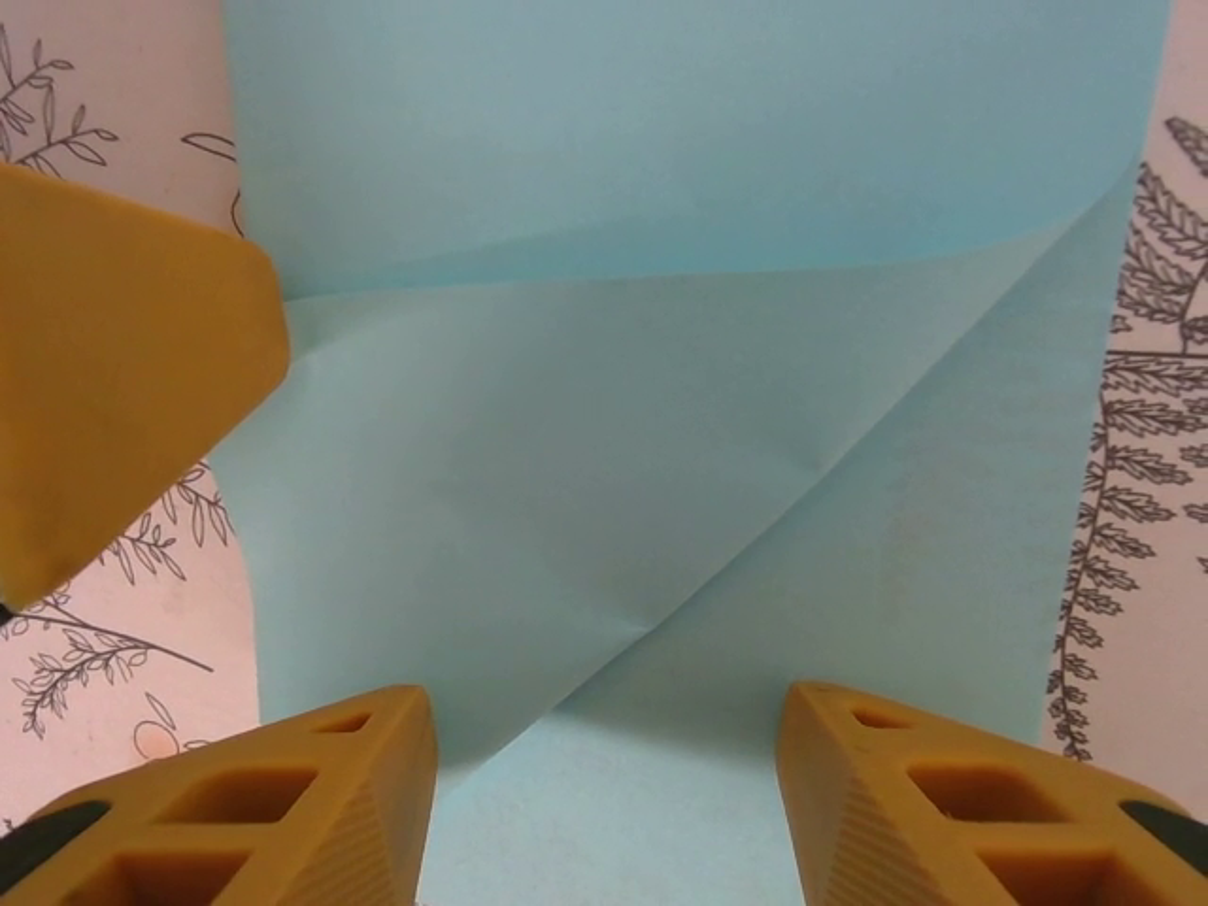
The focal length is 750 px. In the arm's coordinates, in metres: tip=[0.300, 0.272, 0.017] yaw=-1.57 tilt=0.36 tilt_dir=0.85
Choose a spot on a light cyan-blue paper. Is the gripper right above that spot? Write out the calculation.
Light cyan-blue paper: at (699, 306)
Spot straight below the gripper: (620, 701)
Gap right in the picture ≈ 0.009 m
Gap up in the picture ≈ 0.051 m
Picture right, in the arm's axes = (cos(yaw), sin(yaw)) = (cos(-1.57), sin(-1.57)) = (0.001, -1.000)
Picture up, in the arm's axes = (-sin(yaw), cos(yaw)) = (1.000, 0.001)
Move = gap right · picture right + gap up · picture up = 0.009 · (0.001, -1.000) + 0.051 · (1.000, 0.001) = (0.051, -0.009) m
New position = tip + move = (0.300, 0.272) + (0.051, -0.009) = (0.351, 0.263) m
Distance to move = √(0.051² + (-0.009)²) = 0.052 m
Lined up (within 0.02 m)? 0.052 ≥ 0.02, so no
